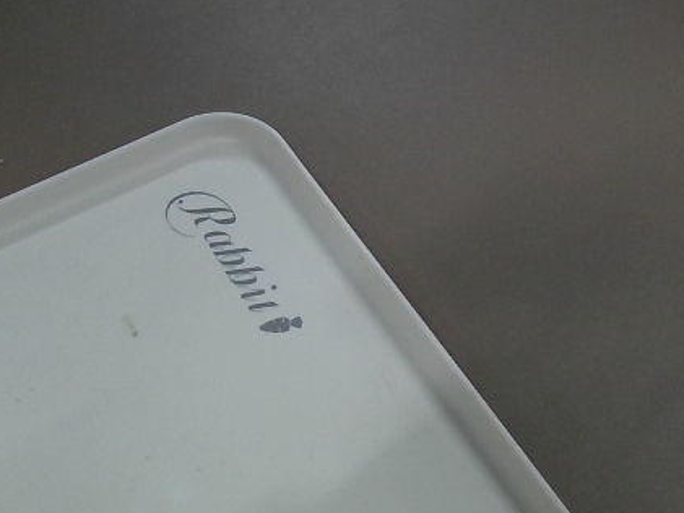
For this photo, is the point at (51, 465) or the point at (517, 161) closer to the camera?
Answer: The point at (51, 465)
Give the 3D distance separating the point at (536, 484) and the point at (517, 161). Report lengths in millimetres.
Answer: 154 millimeters
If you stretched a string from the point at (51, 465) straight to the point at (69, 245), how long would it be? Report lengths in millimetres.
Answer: 99 millimeters
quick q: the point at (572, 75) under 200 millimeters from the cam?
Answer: No
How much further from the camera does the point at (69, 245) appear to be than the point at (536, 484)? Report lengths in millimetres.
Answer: 66 millimeters
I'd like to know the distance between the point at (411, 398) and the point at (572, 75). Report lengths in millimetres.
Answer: 193 millimeters
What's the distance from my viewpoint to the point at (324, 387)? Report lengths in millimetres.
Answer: 289 millimeters
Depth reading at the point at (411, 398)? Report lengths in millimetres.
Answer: 287 millimeters
